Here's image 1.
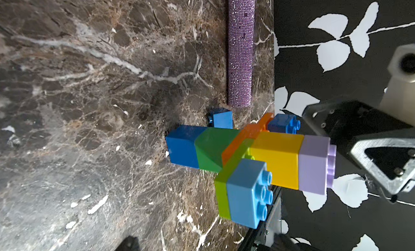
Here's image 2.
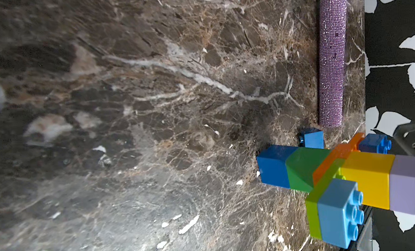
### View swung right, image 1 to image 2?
no

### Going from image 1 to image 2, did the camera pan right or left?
left

